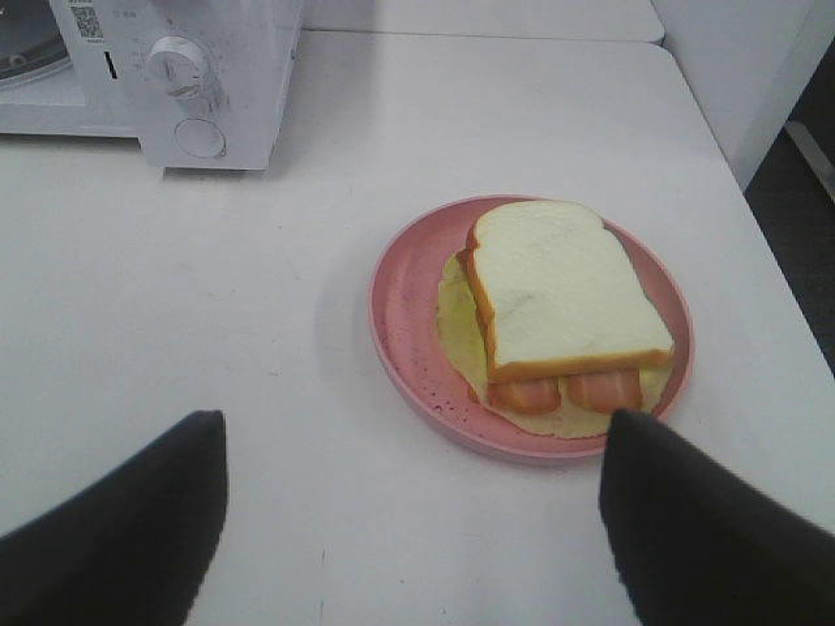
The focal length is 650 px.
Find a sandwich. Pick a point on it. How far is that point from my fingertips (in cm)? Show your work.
Where the fingertips would meet: pixel (418, 459), depth: about 12.0 cm
Sandwich: pixel (552, 331), depth: about 37.9 cm
Ahead = object depth - fingertip depth = 37.9 - 12.0 = 25.9 cm
Right of the fingertips: about 7.8 cm
Down from the fingertips: about -0.7 cm
Total distance = sqrt(ahead^2 + right^2 + down^2) = sqrt(25.9^2 + 7.8^2 + (-0.7)^2) = 27.1 cm
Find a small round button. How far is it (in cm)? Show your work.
Location: (198, 137)
Edges: (176, 138), (225, 138)
Size in the image = 225 - 176 = 49 px
Physical size: about 3.5 cm
Depth = focal length * physical size / size in the image = 650 * 3.5 / 49 = 46.4 cm
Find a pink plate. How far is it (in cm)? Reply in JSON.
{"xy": [407, 274], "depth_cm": 45.5}
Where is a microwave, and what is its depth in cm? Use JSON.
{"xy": [187, 77], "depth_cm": 43.2}
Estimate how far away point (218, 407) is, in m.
0.397
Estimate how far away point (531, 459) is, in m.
0.368
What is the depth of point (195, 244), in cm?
48.3
